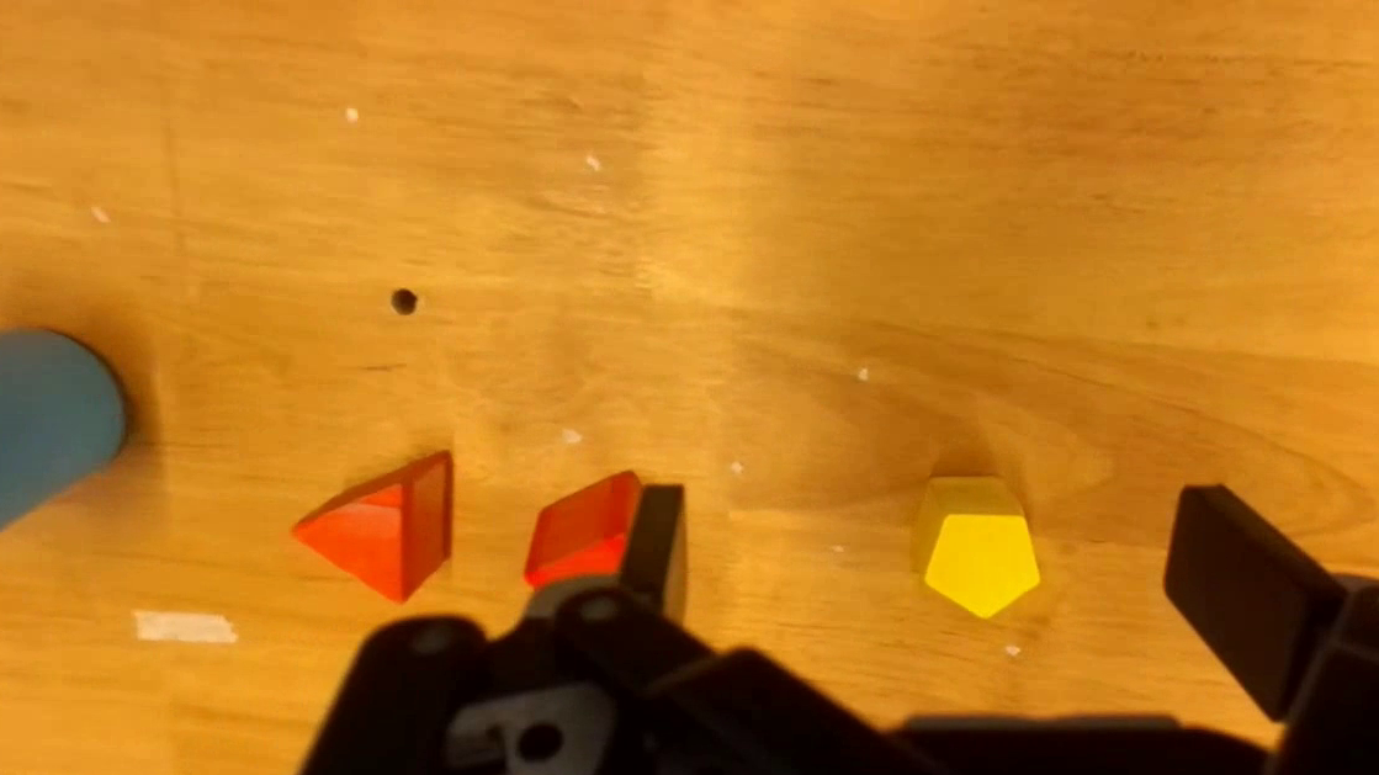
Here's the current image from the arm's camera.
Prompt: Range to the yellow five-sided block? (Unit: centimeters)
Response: 30.8

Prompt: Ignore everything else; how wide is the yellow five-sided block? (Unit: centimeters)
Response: 4.1

